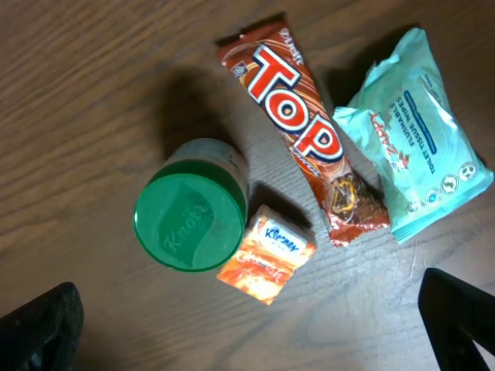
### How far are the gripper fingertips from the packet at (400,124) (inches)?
6.6

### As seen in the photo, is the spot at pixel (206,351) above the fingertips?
No

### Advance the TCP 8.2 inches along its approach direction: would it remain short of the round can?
No

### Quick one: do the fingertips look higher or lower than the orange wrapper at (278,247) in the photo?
Lower

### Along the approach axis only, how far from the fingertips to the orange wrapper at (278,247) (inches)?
5.5

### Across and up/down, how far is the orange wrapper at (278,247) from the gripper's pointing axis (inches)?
right: 1.1, down: 3.1

